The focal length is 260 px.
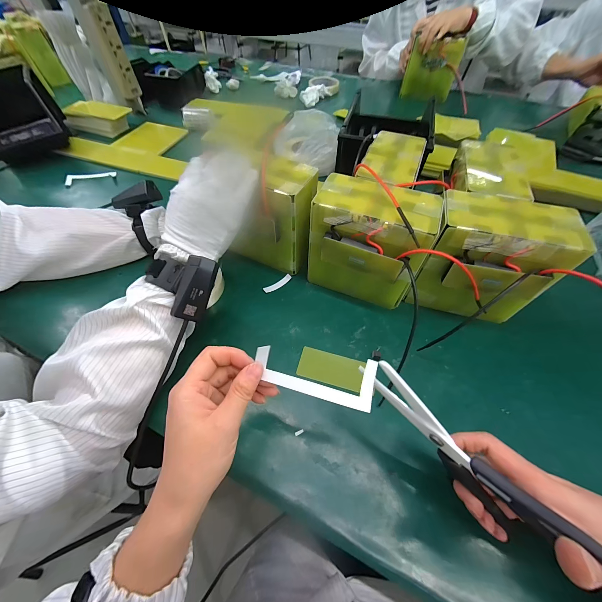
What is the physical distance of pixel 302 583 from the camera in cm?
31.5

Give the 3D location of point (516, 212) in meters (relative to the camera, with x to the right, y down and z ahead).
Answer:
(0.235, -0.097, 0.279)

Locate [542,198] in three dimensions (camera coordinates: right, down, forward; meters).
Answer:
(0.538, -0.228, 0.571)

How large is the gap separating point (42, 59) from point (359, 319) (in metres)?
1.352

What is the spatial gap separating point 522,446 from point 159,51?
1.772m

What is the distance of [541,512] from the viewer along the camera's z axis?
151 mm

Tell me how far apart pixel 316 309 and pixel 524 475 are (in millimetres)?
263

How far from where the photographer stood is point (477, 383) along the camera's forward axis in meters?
0.320

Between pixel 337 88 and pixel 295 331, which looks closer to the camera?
pixel 295 331

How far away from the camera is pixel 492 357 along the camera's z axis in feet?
1.113

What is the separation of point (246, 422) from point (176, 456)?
0.120m

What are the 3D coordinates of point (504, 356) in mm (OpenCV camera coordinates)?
(270, 74, 339)

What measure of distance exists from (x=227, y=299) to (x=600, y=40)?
4.097 feet

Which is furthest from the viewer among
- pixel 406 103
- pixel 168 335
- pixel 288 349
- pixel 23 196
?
pixel 406 103

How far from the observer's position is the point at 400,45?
0.824 m

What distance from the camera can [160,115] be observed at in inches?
31.76

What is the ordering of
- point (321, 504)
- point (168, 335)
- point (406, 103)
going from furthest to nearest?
point (406, 103) > point (168, 335) > point (321, 504)

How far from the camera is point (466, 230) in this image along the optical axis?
0.266 metres

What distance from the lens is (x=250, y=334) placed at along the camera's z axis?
0.355 metres

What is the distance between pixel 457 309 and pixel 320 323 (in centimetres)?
19.8

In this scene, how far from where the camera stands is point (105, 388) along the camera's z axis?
0.802ft

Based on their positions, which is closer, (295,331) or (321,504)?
(321,504)

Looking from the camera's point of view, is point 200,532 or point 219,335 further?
point 200,532
